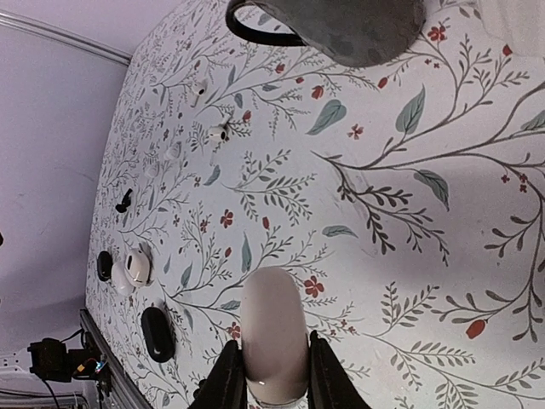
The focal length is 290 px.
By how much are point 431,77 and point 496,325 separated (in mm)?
140

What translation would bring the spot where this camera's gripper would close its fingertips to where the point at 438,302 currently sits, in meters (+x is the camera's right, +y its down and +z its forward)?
(0.082, -0.001, 0.033)

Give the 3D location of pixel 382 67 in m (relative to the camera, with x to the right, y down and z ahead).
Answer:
(0.072, -0.089, 0.168)

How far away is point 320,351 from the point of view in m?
0.078

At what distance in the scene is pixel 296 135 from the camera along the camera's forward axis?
0.211 meters

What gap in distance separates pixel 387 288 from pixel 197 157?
0.235 metres

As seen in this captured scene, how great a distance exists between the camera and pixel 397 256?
14.7cm

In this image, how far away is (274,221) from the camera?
213 mm

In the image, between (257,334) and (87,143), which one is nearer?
(257,334)

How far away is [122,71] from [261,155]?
0.751 meters

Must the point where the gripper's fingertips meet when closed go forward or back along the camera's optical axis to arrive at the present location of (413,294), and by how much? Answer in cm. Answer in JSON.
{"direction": "forward", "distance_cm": 4.3}

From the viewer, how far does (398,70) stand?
0.527 feet

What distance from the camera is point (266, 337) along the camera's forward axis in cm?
8.1

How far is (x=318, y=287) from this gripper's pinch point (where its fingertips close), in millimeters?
89

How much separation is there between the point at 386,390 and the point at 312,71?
0.741 ft

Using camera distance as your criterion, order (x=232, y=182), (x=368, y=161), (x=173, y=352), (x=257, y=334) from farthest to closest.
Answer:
(x=173, y=352)
(x=232, y=182)
(x=368, y=161)
(x=257, y=334)

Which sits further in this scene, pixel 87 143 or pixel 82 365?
pixel 87 143

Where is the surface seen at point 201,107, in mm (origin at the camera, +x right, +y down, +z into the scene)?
(-84, -111, 320)

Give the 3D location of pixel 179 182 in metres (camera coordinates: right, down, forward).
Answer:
(-0.109, -0.023, 0.323)

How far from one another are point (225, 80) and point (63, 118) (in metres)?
0.611

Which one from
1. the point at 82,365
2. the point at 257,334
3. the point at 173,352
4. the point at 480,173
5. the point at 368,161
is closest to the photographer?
the point at 257,334

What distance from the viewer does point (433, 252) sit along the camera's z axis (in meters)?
0.133

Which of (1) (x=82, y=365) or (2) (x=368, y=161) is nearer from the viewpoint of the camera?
(2) (x=368, y=161)

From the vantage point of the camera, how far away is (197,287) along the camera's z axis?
10.52 inches

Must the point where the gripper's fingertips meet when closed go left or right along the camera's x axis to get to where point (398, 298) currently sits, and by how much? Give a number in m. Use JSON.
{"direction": "right", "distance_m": 0.066}

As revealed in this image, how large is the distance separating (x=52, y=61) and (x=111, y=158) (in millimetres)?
369

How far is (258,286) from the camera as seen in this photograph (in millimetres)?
95
